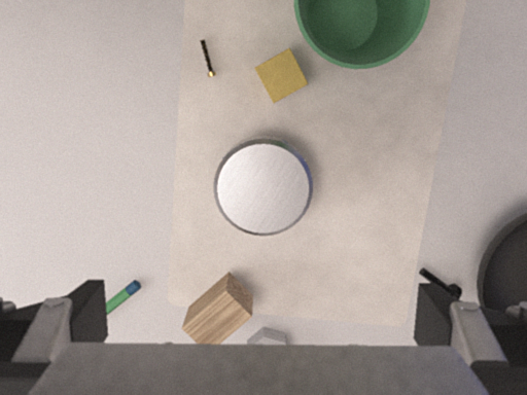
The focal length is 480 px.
How far sideways, vertically and forward or back is the block near (218, 312) from the tool tip? -> 2 inches to the left, 5 inches down and 10 inches forward
How far sideways, vertically and forward or back is the block near (281, 75) from the tool tip? -> 1 inch to the right, 3 inches up and 11 inches forward
How far sideways, vertically and forward or back is the bolt near (207, 59) from the tool tip? -> 2 inches to the left, 3 inches up and 12 inches forward
How far sideways, vertically and forward or back is the cup from the tool tip? -> 3 inches to the right, 4 inches up and 12 inches forward
